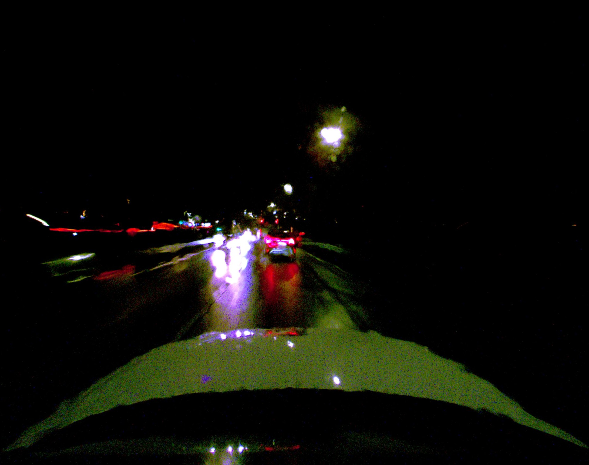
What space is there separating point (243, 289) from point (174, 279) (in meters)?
2.71

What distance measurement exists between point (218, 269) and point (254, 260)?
2982 mm

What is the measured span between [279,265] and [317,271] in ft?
13.3

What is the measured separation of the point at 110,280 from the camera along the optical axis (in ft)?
13.4

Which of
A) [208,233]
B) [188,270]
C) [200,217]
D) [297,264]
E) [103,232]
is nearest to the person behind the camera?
[188,270]

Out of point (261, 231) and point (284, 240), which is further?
point (261, 231)

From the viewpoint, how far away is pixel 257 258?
1311 centimetres

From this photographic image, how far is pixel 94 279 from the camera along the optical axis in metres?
3.77

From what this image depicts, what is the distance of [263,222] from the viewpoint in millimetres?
33572

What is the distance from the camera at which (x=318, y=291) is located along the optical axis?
6526 millimetres

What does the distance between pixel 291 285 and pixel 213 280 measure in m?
2.55

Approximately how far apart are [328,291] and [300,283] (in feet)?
3.02

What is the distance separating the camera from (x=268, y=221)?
3377cm

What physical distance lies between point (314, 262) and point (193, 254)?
925 centimetres

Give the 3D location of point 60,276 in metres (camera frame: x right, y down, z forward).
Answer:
(-3.03, 0.56, 3.26)

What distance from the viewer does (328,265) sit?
11.0 metres

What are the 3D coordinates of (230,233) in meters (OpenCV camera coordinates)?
(-5.21, 0.07, 21.16)

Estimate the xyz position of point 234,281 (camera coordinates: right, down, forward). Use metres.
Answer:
(-1.83, 1.48, 7.91)

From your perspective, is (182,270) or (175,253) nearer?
(182,270)

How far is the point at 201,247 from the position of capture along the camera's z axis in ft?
73.1

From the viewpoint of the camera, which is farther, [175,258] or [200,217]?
[200,217]

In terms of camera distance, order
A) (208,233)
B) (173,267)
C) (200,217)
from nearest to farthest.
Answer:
(173,267)
(200,217)
(208,233)

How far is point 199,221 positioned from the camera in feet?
82.3
